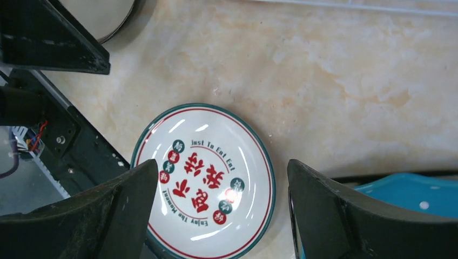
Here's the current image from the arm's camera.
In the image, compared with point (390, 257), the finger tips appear higher.
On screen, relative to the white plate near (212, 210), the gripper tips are higher.
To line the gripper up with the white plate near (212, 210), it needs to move 17 millimeters left.
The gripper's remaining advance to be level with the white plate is 35 millimeters.
